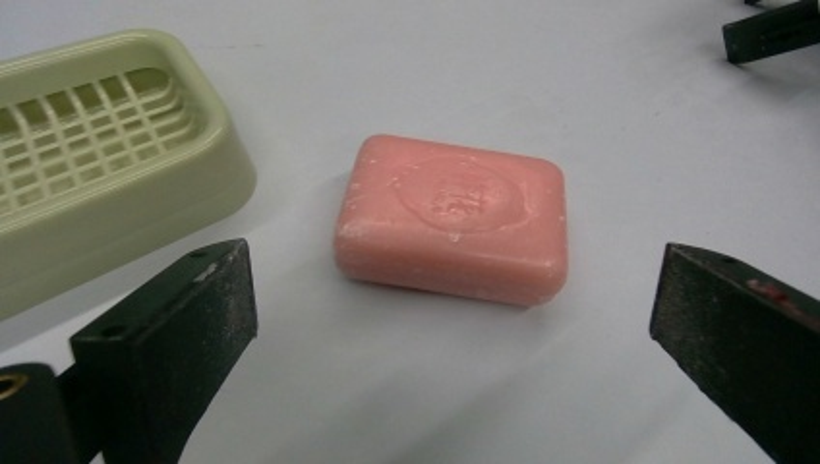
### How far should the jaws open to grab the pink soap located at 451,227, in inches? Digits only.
2.9

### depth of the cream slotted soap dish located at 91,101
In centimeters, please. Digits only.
17.4

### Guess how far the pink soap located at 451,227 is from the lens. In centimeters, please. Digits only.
13.3

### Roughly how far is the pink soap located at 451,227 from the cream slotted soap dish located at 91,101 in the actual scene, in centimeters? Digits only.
16.1

